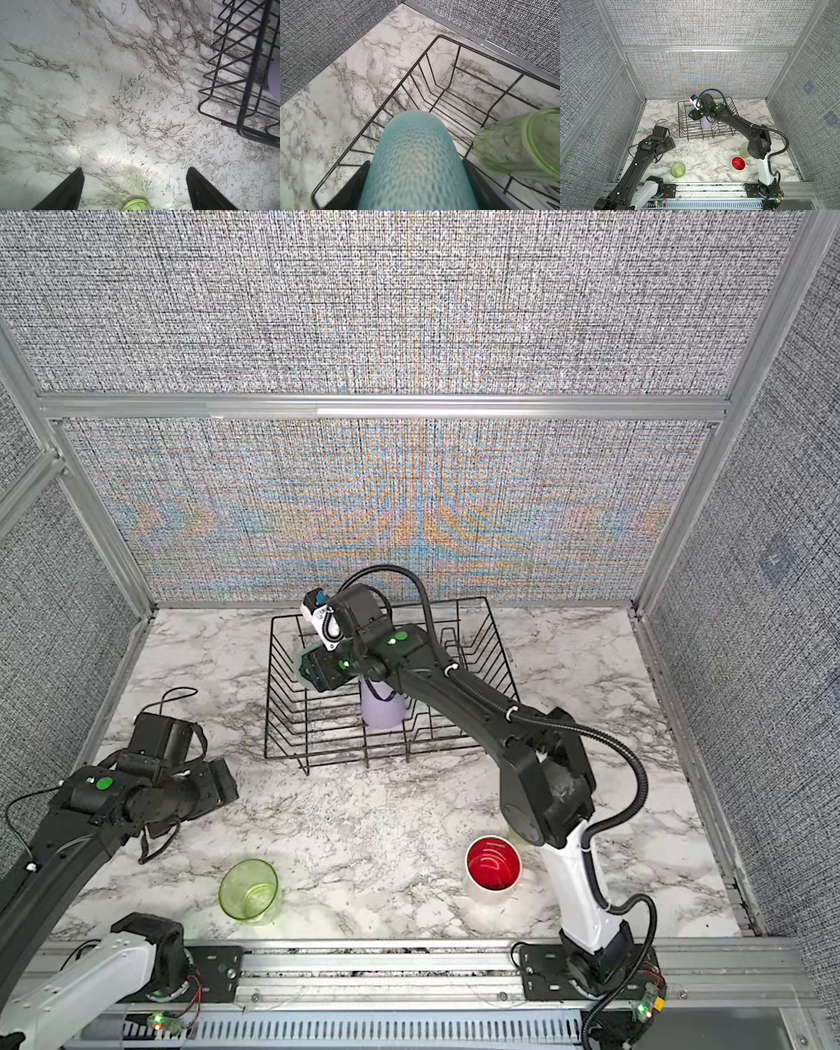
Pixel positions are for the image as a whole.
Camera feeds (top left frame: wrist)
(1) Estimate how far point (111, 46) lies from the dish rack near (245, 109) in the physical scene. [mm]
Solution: 192
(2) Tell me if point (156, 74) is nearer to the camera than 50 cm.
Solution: yep
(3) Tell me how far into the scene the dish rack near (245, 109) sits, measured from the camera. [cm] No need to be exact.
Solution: 11
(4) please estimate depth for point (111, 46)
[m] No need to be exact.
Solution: 0.20
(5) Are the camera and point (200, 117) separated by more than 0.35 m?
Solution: nope
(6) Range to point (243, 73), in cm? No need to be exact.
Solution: 27
